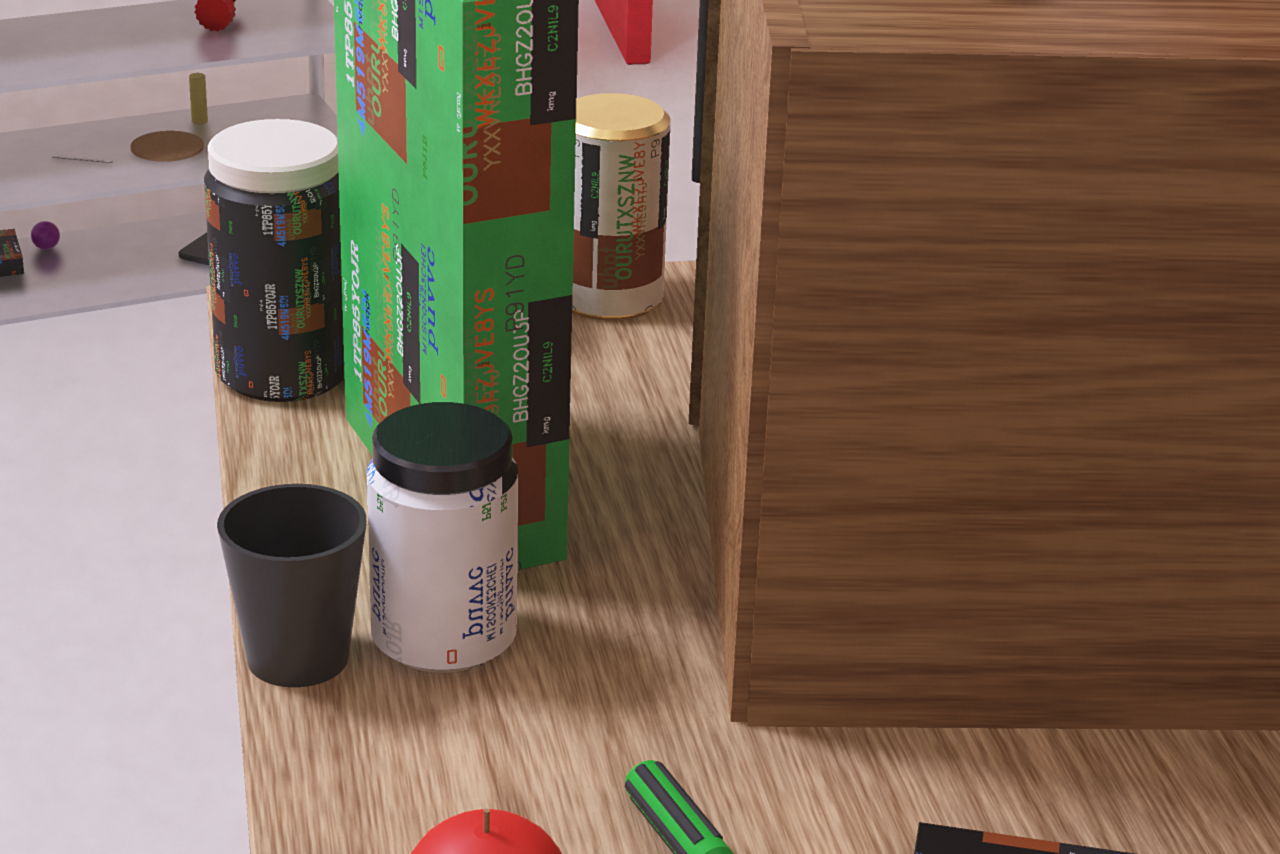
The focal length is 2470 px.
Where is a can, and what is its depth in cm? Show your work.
Location: (619, 206)
Opposite edges: (619, 319), (624, 94)
Size in pixels = sqrt((624 - 619)^2 + (319 - 94)^2) = 225 px
Physical size: about 13.3 cm
Depth = focal length * physical size / size in pixels = 2470 * 13.3 / 225 = 146.0 cm
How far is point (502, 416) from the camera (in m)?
1.181
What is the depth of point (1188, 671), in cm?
111.3
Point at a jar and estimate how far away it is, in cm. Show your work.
Location: (443, 536)
Opposite edges: (442, 402), (442, 672)
Size in pixels = 672 - 402 = 270 px
Physical size: about 12.5 cm
Depth = focal length * physical size / size in pixels = 2470 * 12.5 / 270 = 114.4 cm
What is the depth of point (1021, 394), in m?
1.041
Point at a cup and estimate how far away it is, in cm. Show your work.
Location: (294, 593)
Opposite edges: (283, 484), (327, 680)
Size in pixels = sqrt((327 - 283)^2 + (680 - 484)^2) = 201 px
Physical size: about 9.3 cm
Depth = focal length * physical size / size in pixels = 2470 * 9.3 / 201 = 114.3 cm
